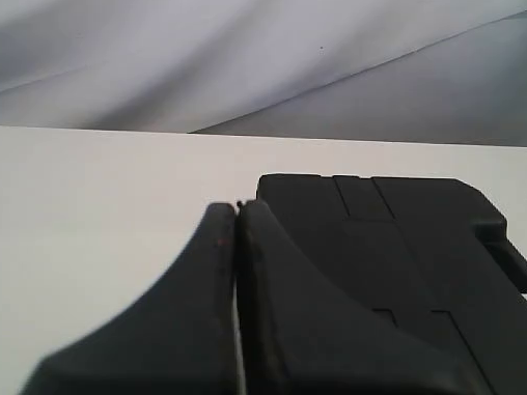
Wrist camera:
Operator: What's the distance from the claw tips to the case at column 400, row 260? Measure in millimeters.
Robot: 281
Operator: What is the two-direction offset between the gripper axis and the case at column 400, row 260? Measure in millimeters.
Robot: right: 118; down: 148
